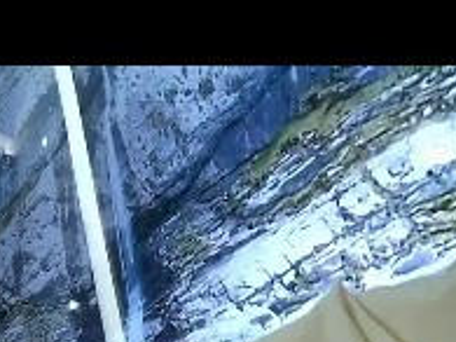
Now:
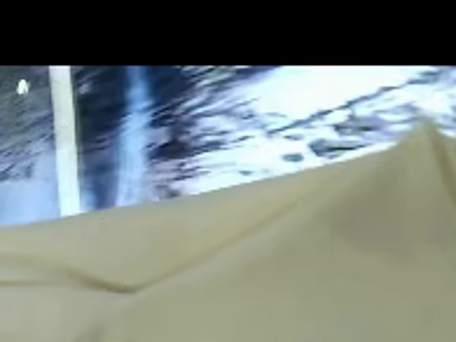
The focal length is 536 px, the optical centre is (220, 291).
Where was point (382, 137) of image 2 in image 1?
[324, 286]
